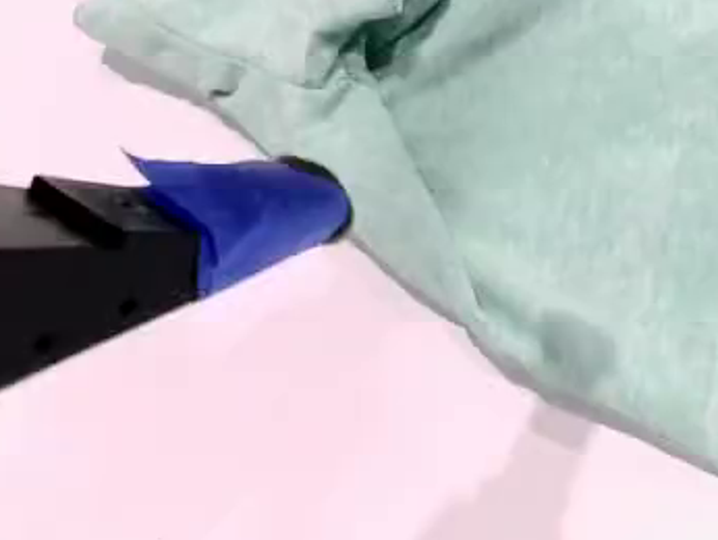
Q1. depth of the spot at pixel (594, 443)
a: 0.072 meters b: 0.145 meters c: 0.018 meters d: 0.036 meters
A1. b: 0.145 meters

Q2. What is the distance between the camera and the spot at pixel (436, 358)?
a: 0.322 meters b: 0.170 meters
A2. b: 0.170 meters

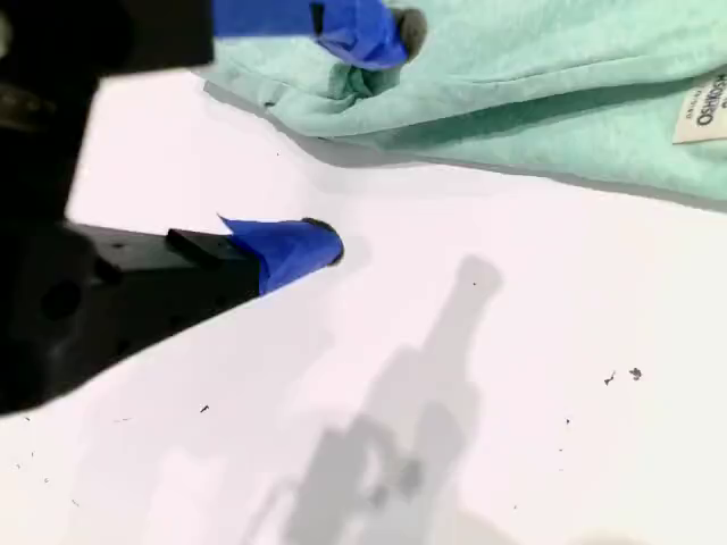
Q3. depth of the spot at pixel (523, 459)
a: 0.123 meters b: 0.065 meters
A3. a: 0.123 meters

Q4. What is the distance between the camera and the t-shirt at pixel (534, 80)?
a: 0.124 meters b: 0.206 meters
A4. a: 0.124 meters

